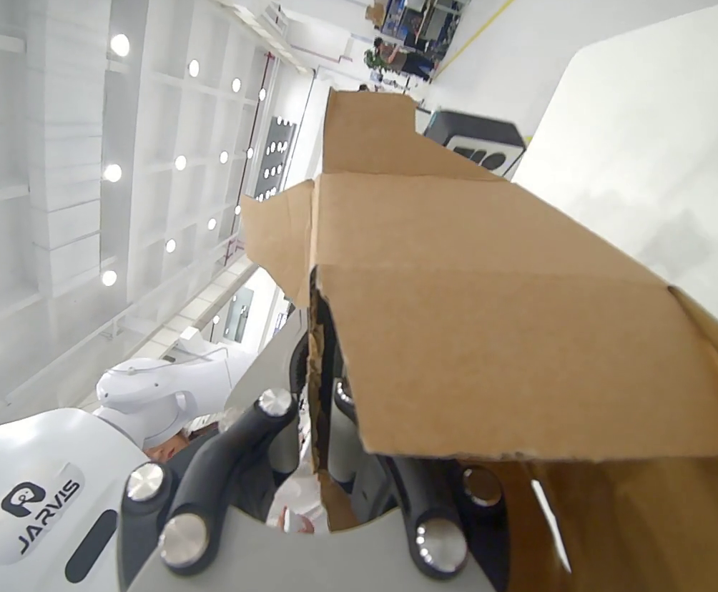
Which is closer to the camera if you compare pixel (186, 235) and pixel (43, 275)? -> Pixel (43, 275)
Tell me how far into the scene pixel (192, 159) sits, measured from the camera. -> ~5.32 m
Estimate depth: pixel (190, 93). -> ~4.84 m
Estimate how far from the lens pixel (184, 121) is. -> ~4.92 m
